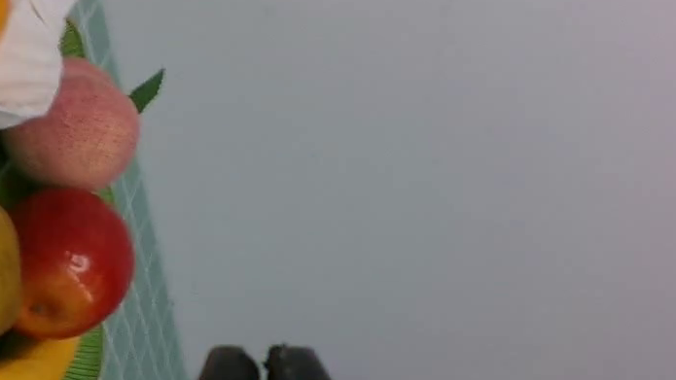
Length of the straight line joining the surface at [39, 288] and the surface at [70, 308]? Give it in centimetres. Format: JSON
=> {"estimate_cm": 2.0}
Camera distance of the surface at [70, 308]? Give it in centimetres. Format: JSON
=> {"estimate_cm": 43.7}
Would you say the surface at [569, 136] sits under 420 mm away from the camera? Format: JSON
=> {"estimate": false}
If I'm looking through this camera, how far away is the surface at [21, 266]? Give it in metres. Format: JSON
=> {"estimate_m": 0.421}
